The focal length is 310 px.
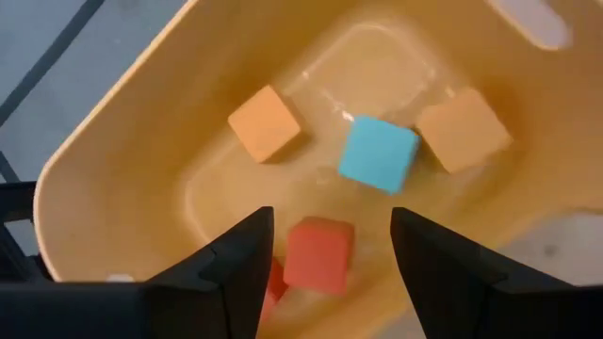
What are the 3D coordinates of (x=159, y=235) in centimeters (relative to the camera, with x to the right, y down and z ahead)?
(-8.4, 3.7, 17.7)

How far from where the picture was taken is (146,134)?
0.147 metres

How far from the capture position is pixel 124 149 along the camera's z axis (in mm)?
146

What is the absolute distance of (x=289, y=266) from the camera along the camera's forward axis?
15.0 centimetres

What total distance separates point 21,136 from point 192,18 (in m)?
1.720

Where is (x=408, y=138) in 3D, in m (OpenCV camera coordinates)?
(0.046, -0.015, 0.136)

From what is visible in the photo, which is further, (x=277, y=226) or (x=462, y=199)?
(x=277, y=226)

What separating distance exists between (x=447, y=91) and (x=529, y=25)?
0.186 ft

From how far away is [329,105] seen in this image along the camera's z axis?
174 mm

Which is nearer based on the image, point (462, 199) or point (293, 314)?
point (462, 199)

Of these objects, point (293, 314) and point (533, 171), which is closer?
point (533, 171)

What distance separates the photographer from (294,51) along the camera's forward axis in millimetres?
164

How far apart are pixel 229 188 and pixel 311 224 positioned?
0.063 meters

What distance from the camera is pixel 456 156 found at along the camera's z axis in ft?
0.433

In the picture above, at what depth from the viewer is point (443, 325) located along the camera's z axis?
7.4cm

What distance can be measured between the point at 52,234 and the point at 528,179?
21.1 cm

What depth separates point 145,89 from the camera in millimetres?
125

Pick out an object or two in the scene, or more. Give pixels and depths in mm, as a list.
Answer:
- red cube (318, 254): 147 mm
- yellow bin (112, 179): 153 mm
- light blue cube (377, 153): 140 mm
